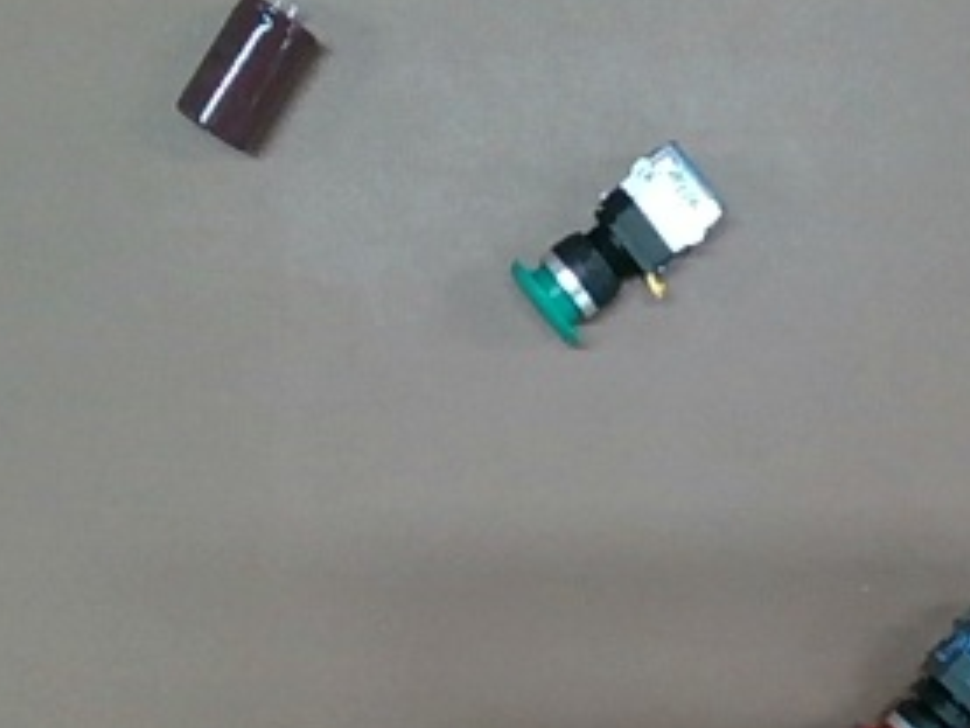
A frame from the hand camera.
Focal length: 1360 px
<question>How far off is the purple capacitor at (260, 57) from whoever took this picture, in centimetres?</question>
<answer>49.1 cm</answer>
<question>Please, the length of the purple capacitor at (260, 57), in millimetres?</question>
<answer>53 mm</answer>
